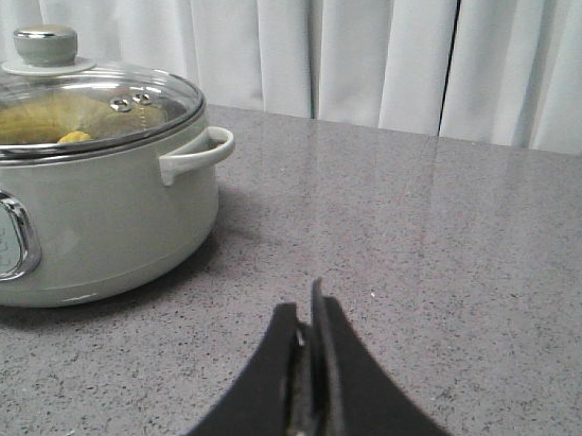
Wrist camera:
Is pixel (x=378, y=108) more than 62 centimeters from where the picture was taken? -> yes
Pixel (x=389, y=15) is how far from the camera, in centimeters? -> Pixel (x=389, y=15) sits 73.2 centimeters from the camera.
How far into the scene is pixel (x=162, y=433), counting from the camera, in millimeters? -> Relative to the camera, pixel (x=162, y=433) sits at a depth of 327 millimeters.
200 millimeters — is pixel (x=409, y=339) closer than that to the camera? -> no
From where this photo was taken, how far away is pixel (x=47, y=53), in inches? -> The distance between the lens and pixel (x=47, y=53) is 18.3 inches.
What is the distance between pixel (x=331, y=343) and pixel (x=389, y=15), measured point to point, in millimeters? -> Straight-line distance, pixel (x=331, y=343) to pixel (x=389, y=15): 722 millimeters.
